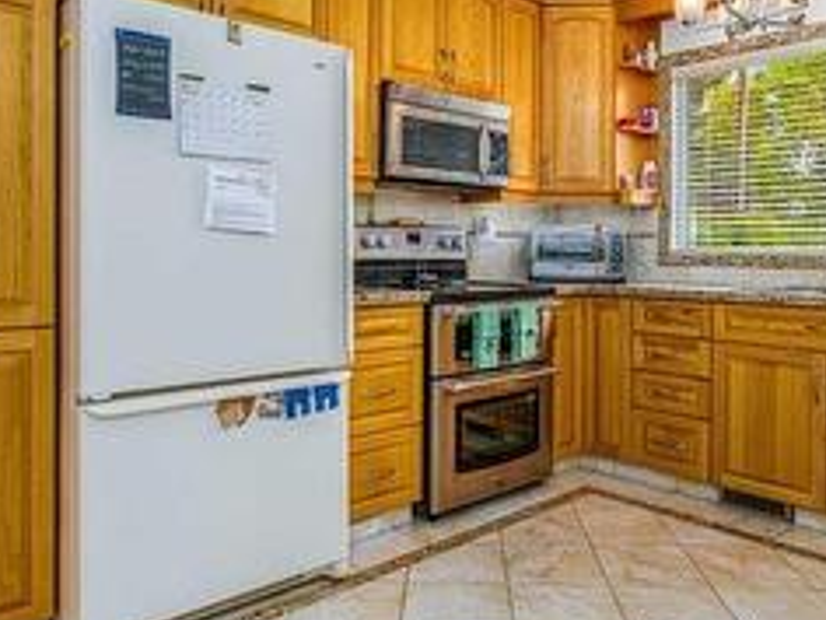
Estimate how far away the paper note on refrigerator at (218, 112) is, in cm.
216.8
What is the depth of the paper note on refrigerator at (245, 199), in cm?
221.4
